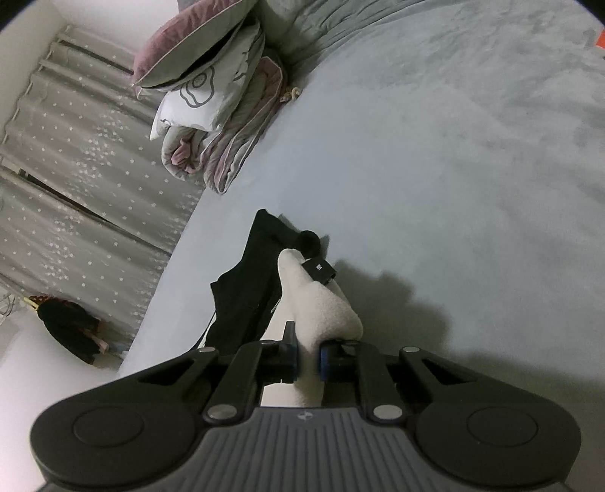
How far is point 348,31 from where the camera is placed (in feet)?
1.533

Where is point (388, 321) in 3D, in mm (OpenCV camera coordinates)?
(52, 37, 169)

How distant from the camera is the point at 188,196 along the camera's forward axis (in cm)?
223.2

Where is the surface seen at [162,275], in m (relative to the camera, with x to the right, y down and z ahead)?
(-0.717, 0.068, 1.302)

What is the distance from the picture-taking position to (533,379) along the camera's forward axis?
8.4 cm

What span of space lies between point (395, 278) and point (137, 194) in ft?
8.068

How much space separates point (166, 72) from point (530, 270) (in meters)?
0.790

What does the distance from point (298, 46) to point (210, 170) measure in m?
0.479

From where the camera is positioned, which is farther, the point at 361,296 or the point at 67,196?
the point at 67,196

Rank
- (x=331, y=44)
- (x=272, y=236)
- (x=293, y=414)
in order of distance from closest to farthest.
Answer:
(x=293, y=414) < (x=272, y=236) < (x=331, y=44)

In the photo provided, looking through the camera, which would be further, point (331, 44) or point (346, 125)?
point (331, 44)

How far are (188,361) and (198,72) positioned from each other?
32.17 inches

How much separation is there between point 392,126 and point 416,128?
0.038 metres

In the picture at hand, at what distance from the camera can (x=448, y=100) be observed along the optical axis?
7.64 inches

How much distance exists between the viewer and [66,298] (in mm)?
1959

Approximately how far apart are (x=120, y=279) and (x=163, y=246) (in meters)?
0.525

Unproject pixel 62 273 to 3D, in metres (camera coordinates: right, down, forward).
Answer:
(-2.249, 0.099, 1.897)

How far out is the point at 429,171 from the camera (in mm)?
189

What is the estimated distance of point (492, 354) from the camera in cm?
10.6

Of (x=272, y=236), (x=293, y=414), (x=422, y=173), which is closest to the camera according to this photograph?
(x=293, y=414)

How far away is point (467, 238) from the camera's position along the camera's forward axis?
14.4 centimetres

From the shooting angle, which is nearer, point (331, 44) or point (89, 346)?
point (331, 44)

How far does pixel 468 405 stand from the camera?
0.053 m
